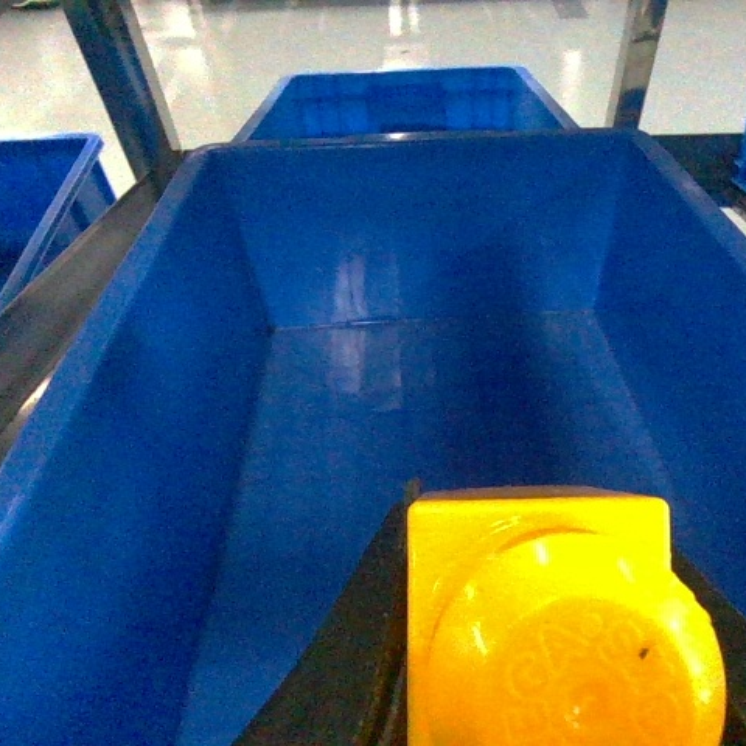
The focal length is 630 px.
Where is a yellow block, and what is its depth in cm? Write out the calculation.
Pixel: (557, 622)
Edges: (407, 616), (707, 616)
Span in the image = 707 − 407 = 300 px
Physical span ≈ 3.1 cm
Distance = focal length × physical span ÷ span in the image = 630 × 3.1 ÷ 300 = 6.5 cm
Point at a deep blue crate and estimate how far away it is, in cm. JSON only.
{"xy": [114, 467], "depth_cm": 29.3}
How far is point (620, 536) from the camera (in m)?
0.071
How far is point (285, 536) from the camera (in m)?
0.430
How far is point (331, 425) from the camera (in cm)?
50.7
